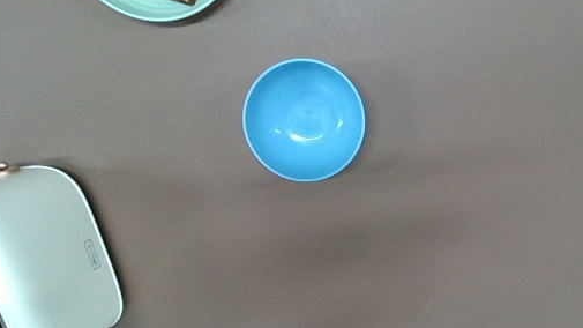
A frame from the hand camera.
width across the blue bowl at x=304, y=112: 13.4 cm
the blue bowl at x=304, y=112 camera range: 52.4 cm
